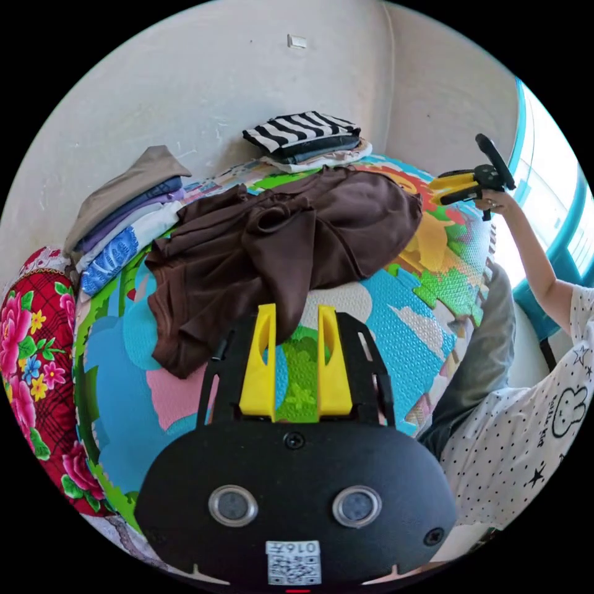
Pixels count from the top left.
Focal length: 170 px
> closest to cam between the point at column 162, row 271 and the point at column 408, row 349?
the point at column 408, row 349
> Please give distance of the point at column 268, row 436 from the point at column 351, row 306.
around 0.22 m
> How far off is the point at column 268, row 436 from whoever took this picture?
around 0.05 m
> Can you tell how far the point at column 415, row 294 is from the camera?
around 0.25 m
> How far does the camera sit from the point at column 442, row 364?
around 0.19 m
> Where along the depth axis is the point at column 351, row 306, counting from the camera?
around 0.25 m
> Give me the depth of the point at column 292, row 382.
around 0.20 m
> What's the straight distance from the point at column 162, row 271 over to the point at column 415, row 294?
around 0.50 m
